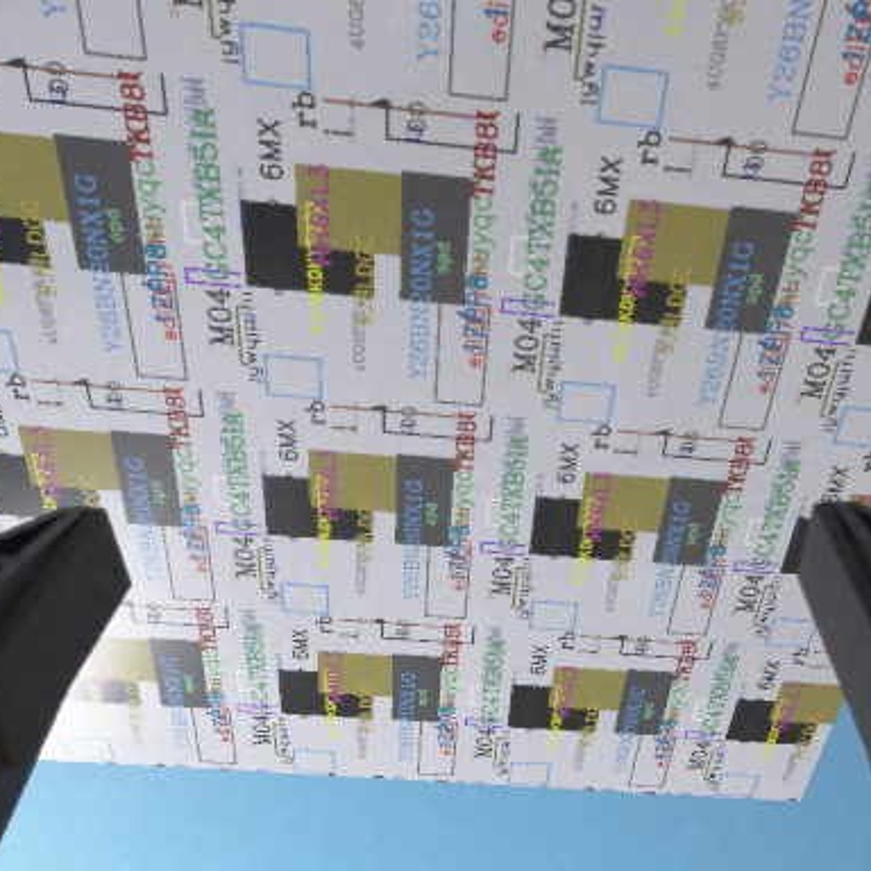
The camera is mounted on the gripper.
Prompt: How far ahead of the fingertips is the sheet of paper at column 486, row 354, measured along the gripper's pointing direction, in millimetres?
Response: 66mm

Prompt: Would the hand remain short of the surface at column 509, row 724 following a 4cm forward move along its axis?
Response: yes

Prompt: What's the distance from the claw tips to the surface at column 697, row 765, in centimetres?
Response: 16.0cm

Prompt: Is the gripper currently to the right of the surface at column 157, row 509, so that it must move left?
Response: yes

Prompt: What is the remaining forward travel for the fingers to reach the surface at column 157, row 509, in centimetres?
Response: 6.5cm

